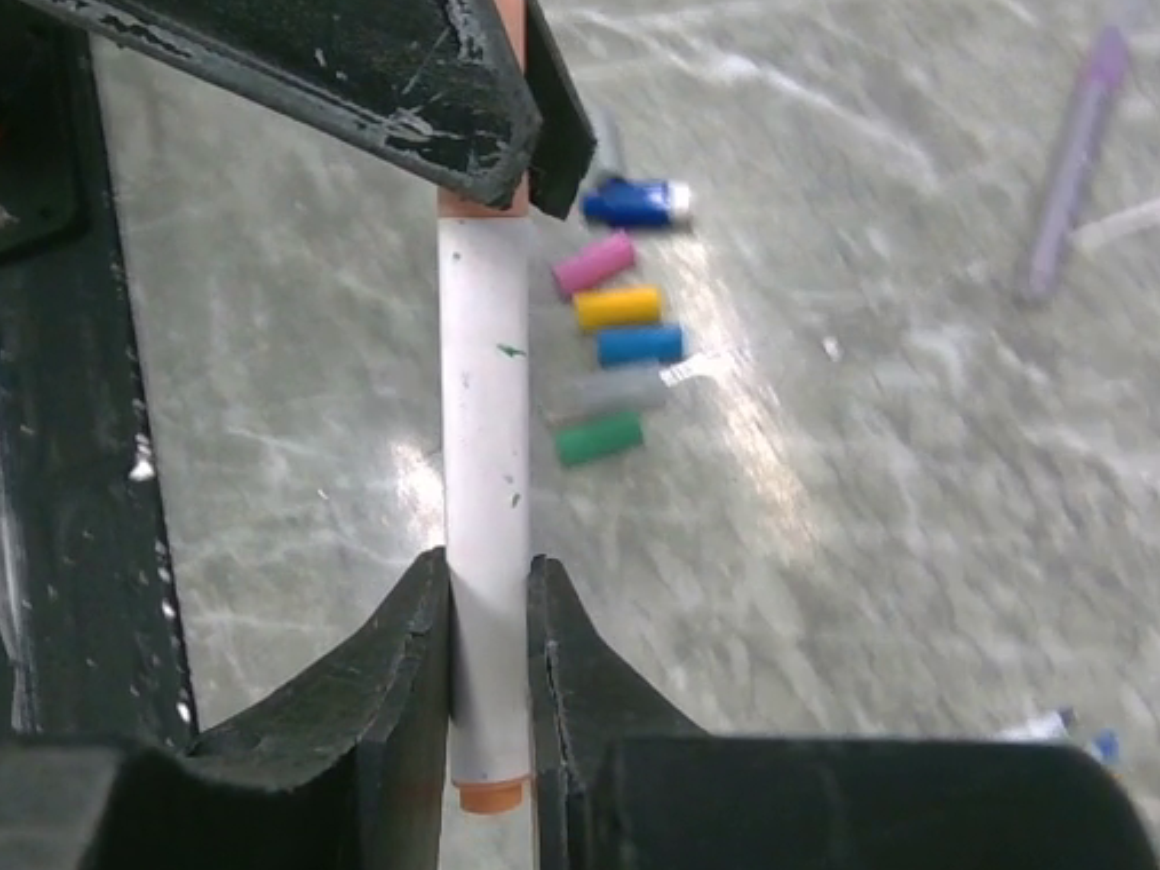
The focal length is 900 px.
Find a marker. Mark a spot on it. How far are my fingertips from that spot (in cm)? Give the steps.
Where the fingertips would meet: pixel (490, 578), depth ≈ 14.9 cm
Marker: pixel (483, 241), depth ≈ 12.9 cm
Forward = object depth - fingertip depth = 12.9 - 14.9 = -2.0 cm
Right of the fingertips ≈ 0.0 cm
Down from the fingertips ≈ -5.1 cm
Straight-line distance = √(forward² + right² + down²) = √((-2.0)² + 0.0² + (-5.1)²) = 5.5 cm
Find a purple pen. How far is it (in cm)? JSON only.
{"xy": [1108, 60], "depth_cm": 31.4}
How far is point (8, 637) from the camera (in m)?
0.342
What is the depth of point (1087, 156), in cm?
30.3
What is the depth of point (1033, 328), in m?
0.298
